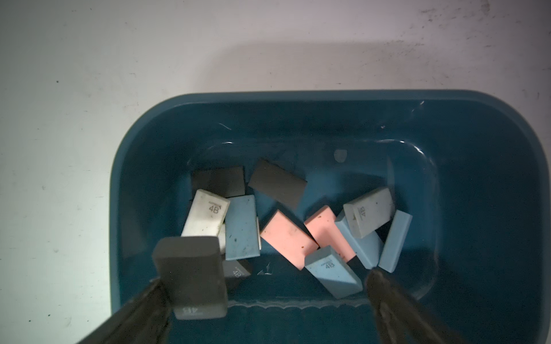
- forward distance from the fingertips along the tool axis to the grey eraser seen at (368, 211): 5.6 cm
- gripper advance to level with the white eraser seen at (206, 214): 5.0 cm
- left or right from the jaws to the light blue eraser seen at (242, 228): left
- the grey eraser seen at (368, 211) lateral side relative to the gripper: right
